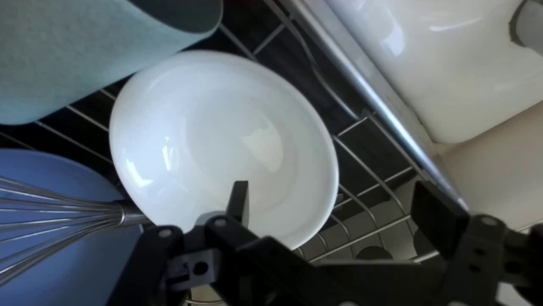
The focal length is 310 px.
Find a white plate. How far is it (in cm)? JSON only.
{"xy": [221, 127], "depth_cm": 21.1}
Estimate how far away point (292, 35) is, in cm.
20.6
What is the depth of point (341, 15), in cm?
22.1
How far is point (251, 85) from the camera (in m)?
0.176
